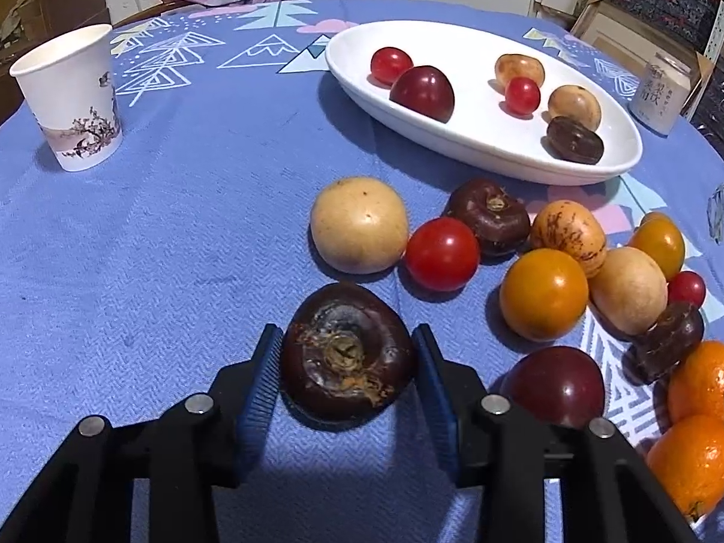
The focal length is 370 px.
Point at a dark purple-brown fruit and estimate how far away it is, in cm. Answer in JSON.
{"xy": [346, 350], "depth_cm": 10.7}
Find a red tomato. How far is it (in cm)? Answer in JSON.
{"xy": [442, 247], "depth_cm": 13.8}
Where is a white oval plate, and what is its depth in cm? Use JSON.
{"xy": [453, 47], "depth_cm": 32.0}
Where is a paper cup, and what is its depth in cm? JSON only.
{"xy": [66, 84], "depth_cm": 15.2}
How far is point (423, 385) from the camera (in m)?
0.101
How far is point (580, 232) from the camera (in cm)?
13.7
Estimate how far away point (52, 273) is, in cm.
14.1
